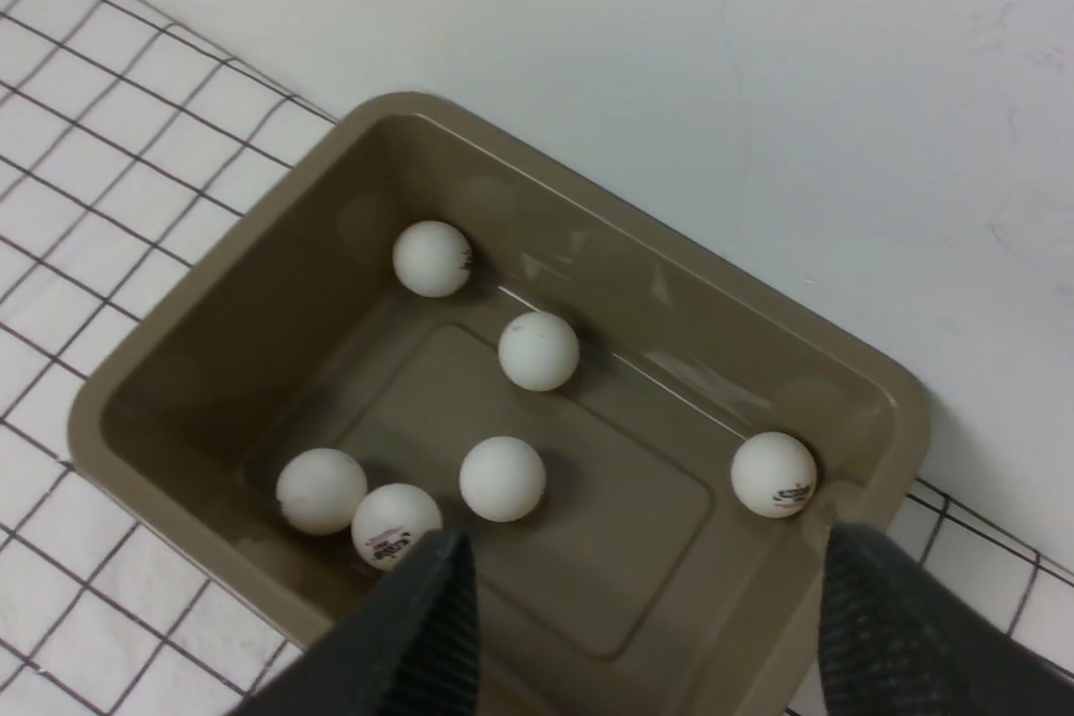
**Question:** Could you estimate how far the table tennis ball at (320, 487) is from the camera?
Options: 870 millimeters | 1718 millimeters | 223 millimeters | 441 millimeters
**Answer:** 441 millimeters

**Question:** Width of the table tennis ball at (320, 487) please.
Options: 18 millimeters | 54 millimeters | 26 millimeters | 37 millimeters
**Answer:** 37 millimeters

